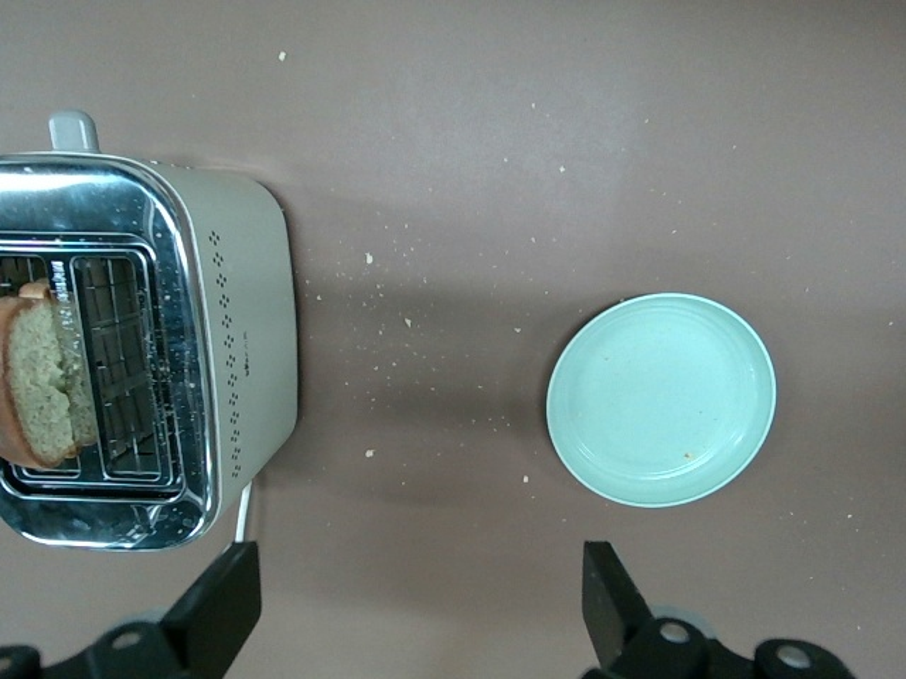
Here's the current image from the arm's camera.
If you were aiming the camera, would you swing it right or left to put the bread at (46, 396) dead centre?
Left

If the camera turned toward the blue plate at (661, 392) and badly overshot, from which edge of the view would the blue plate at (661, 392) leave, right or left?
Left

If the camera panned left, would the blue plate at (661, 392)'s distance from the centre of the view grow?
Yes

If the photo were flipped horizontally, which side would the toaster at (162, 258) be on, right or left?
Right

